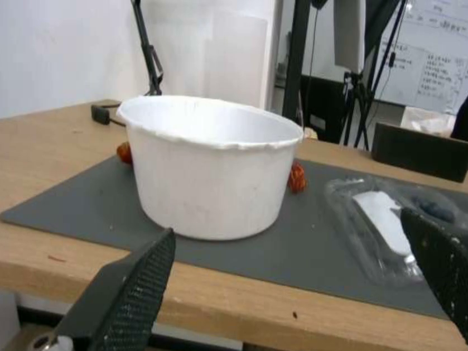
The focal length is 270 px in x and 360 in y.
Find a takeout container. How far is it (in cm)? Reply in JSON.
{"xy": [212, 159], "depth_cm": 25.8}
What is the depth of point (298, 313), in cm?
24.1
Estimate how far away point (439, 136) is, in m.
0.68
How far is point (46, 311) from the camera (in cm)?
112.0
